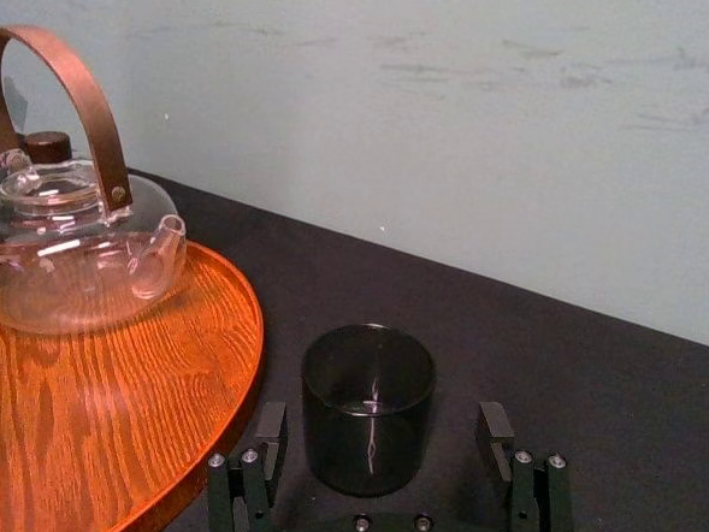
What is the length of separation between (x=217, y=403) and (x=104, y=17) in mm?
501

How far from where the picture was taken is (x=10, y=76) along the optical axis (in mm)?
712

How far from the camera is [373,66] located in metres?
0.403

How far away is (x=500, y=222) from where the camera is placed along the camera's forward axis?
1.309ft

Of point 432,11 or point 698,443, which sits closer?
point 698,443

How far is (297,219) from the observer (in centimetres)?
52.0

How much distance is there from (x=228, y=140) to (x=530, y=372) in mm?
395

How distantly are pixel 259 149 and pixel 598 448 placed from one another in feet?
1.356

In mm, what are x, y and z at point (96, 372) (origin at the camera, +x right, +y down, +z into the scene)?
(-162, 67, 299)

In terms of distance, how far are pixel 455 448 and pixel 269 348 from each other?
0.466 ft

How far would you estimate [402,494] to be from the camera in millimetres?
233

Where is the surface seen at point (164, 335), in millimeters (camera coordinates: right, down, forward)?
(-133, 48, 333)

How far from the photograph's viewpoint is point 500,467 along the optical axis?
150mm

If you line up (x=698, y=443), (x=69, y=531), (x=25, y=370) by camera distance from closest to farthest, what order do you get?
(x=69, y=531) < (x=698, y=443) < (x=25, y=370)

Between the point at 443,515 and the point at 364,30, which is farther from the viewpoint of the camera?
the point at 364,30

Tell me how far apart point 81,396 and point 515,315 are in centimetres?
30.3

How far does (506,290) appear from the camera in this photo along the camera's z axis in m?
0.399

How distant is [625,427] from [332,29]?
1.227 feet

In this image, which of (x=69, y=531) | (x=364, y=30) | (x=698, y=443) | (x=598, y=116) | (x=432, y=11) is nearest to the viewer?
(x=69, y=531)

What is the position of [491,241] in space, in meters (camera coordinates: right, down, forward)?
(0.120, -0.021, 0.410)

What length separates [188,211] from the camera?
0.527 meters

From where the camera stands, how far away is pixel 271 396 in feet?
0.949

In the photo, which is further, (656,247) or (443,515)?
(656,247)
